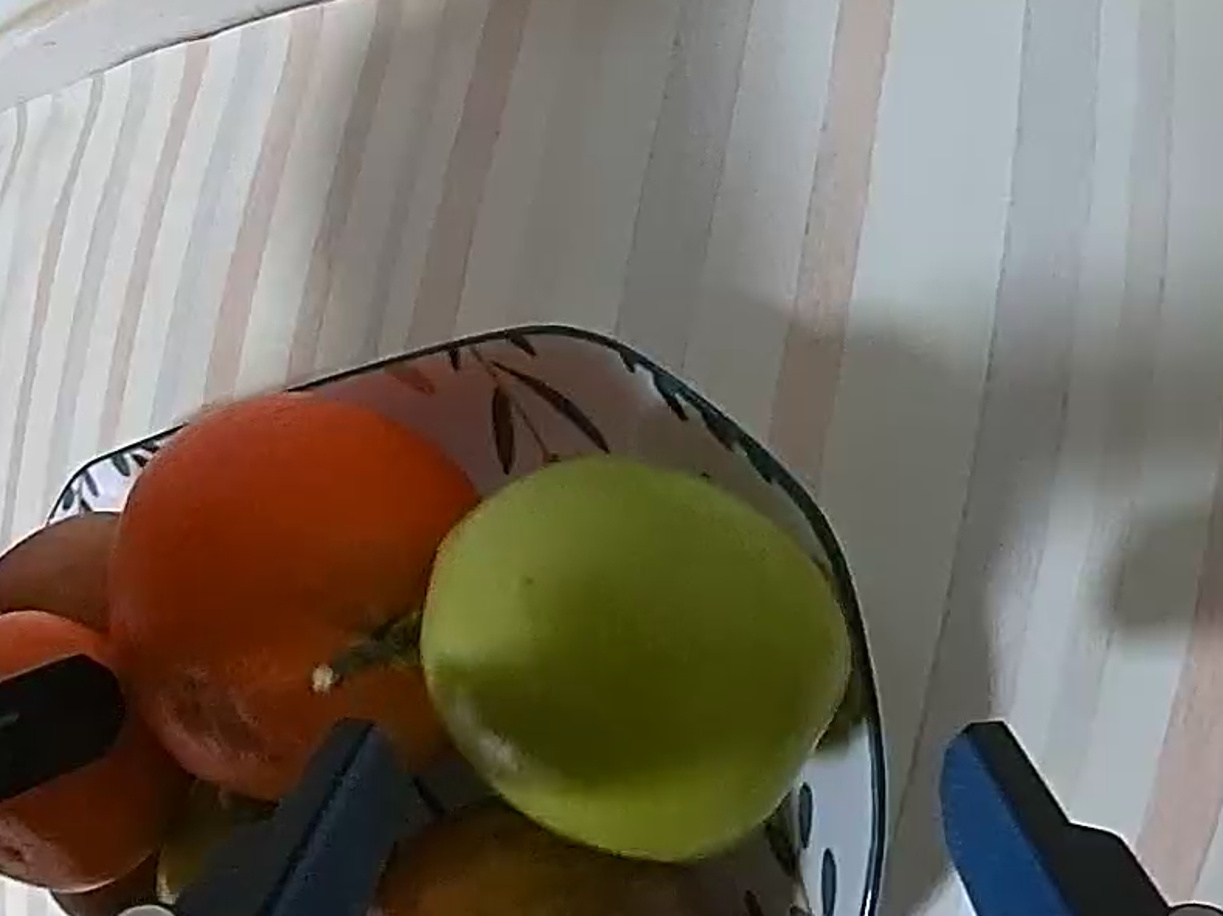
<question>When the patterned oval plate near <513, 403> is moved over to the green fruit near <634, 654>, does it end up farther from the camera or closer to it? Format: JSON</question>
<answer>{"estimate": "closer"}</answer>
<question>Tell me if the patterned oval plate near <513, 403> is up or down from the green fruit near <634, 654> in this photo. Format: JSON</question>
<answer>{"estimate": "up"}</answer>
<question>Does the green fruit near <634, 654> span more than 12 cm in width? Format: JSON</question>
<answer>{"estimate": false}</answer>
